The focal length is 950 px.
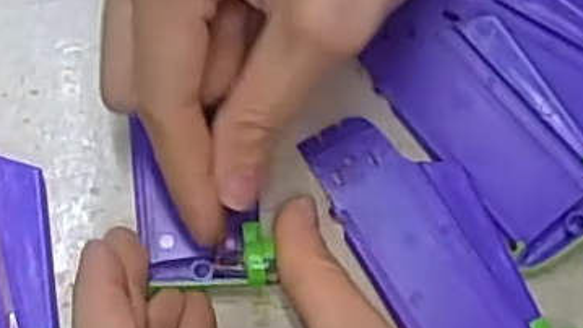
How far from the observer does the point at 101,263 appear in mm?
228

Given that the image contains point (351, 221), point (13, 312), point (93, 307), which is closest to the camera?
point (93, 307)

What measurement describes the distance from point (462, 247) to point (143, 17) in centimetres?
11.3

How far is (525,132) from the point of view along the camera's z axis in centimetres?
28.1

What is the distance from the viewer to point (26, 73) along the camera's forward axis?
278mm

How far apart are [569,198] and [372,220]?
0.054 m

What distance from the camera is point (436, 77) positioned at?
0.938 ft

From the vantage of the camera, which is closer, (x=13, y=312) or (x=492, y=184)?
(x=13, y=312)

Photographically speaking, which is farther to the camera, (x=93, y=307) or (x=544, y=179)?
(x=544, y=179)

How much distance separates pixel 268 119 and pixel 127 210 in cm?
5.8

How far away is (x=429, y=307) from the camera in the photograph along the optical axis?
266 mm

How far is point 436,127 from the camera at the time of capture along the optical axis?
285 mm

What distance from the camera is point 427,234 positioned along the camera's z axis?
27.3cm

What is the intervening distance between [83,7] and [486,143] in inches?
4.96

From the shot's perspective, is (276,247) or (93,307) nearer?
(93,307)

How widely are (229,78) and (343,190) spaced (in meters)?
0.054

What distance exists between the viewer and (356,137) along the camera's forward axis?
11.00 inches

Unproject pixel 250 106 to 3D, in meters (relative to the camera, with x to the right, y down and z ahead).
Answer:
(-0.010, -0.014, 0.236)

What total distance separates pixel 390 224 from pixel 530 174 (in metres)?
0.042

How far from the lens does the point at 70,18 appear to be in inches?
11.24

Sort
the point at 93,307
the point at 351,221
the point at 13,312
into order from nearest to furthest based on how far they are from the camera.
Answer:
the point at 93,307 < the point at 13,312 < the point at 351,221

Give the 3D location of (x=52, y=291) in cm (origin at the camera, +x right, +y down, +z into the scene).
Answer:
(-6.4, 3.5, 25.3)

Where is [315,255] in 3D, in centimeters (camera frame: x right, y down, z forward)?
(0.6, 2.4, 25.3)
